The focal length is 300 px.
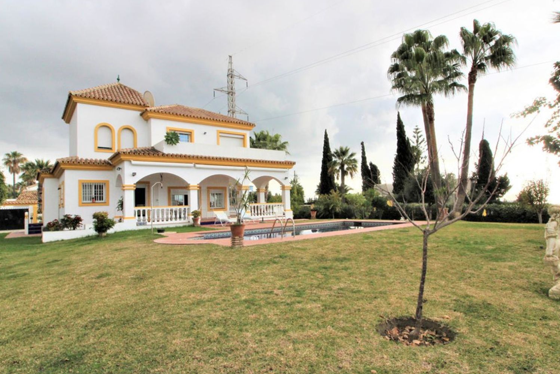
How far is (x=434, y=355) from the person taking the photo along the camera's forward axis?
314 centimetres

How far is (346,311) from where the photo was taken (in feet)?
14.4

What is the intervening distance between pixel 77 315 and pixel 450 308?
5.71 meters

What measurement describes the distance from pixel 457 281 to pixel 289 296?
3445 millimetres

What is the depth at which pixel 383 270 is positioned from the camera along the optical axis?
667 cm

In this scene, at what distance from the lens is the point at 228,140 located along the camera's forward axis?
24.0m

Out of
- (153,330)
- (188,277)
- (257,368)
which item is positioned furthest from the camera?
(188,277)

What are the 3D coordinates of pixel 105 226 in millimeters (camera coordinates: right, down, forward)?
(-8013, 1838, 13844)

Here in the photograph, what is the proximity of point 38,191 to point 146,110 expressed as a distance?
52.0ft

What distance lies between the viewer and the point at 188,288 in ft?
18.7

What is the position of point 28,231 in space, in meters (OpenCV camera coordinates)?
(-17.90, 3.17, 21.57)

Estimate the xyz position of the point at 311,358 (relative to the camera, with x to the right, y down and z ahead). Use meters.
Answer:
(0.34, 1.83, 3.13)

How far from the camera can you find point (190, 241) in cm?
1136

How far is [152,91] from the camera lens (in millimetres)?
25533

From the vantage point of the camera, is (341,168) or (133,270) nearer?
(133,270)

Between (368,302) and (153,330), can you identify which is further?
(368,302)

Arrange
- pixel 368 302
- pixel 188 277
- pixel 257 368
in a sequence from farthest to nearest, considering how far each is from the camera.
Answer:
pixel 188 277, pixel 368 302, pixel 257 368

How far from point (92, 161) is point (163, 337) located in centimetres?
1836

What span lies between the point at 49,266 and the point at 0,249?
7.70 m

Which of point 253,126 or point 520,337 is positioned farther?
point 253,126

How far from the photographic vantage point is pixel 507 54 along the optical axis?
1870 cm

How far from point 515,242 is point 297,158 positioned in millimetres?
23700

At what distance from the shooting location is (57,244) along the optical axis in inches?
523
